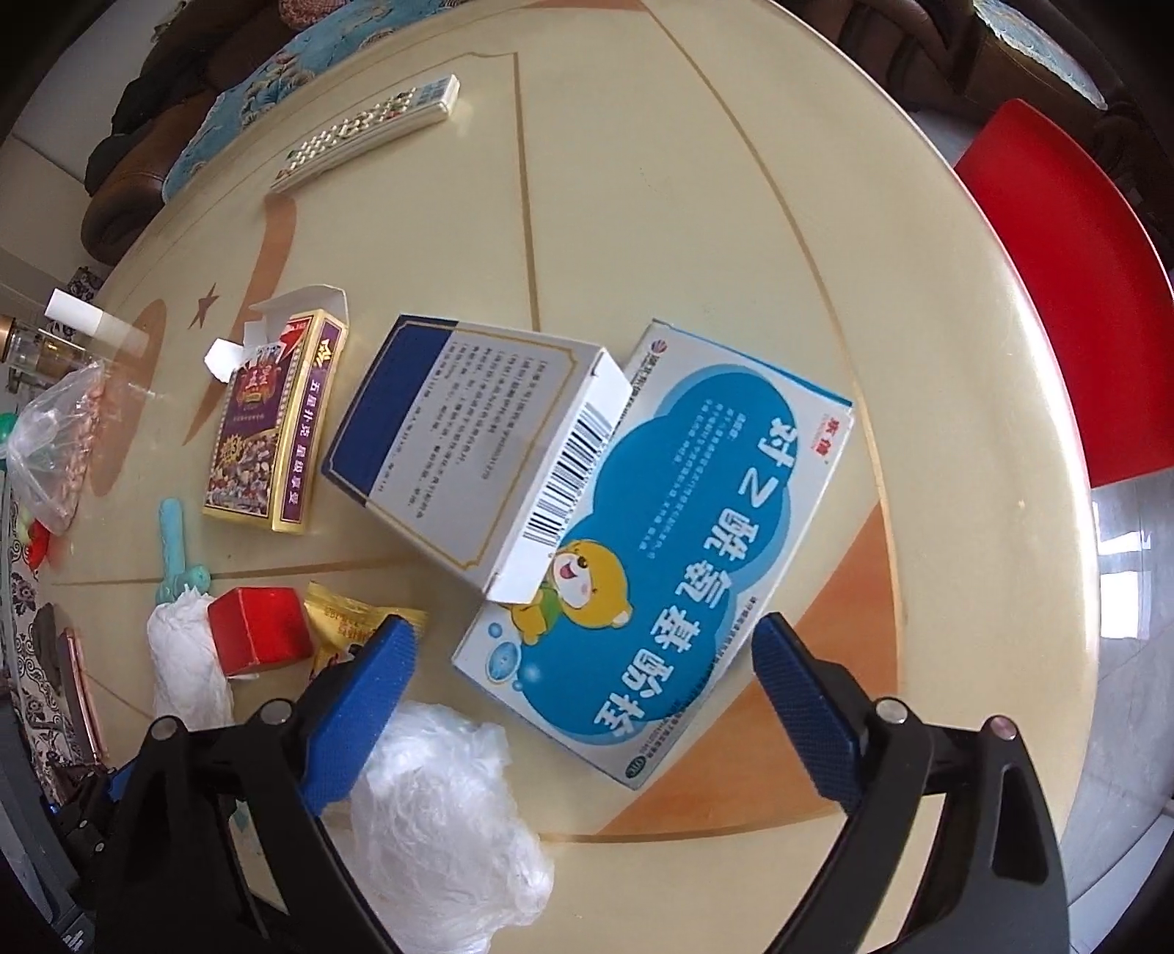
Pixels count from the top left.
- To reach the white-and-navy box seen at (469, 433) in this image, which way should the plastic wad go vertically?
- up
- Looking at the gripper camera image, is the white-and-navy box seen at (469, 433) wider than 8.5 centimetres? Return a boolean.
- false
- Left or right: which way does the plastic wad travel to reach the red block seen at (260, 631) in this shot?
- left
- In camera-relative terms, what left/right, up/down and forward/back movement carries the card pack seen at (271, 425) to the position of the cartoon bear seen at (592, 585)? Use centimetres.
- right by 12.3 centimetres, then down by 4.9 centimetres, then back by 3.6 centimetres
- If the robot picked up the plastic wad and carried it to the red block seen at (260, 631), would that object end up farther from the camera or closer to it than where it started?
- farther
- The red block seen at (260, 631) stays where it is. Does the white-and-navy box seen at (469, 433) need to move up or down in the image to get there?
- down
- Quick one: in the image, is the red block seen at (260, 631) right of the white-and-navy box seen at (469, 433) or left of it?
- left
